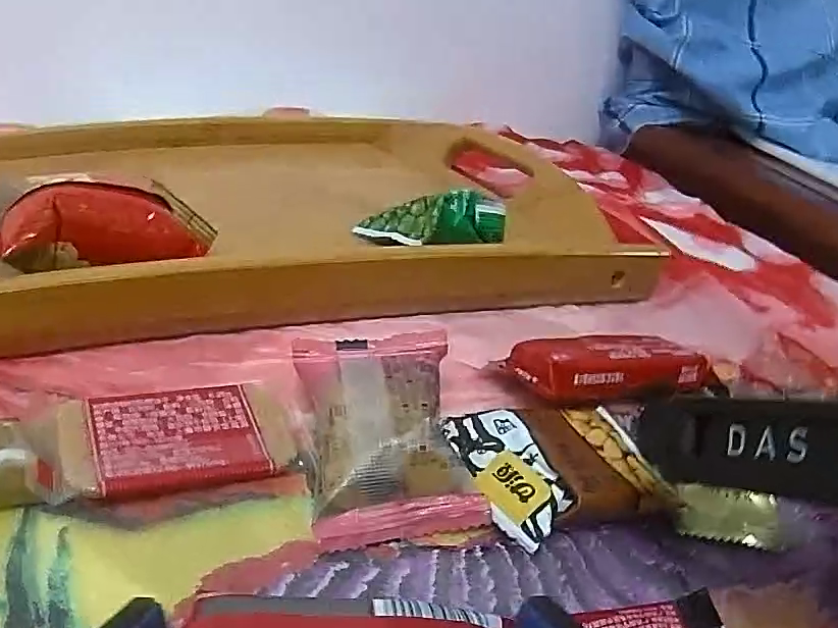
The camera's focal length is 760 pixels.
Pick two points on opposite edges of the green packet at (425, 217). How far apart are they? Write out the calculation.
Actual size ≈ 6.3 cm
Opposite edges: (363, 219), (505, 215)
Size in the image = √((505 - 363)² + (219 - 215)²) = 142 px
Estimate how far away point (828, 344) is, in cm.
33.7
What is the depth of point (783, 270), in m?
0.449
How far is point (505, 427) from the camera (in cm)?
21.1
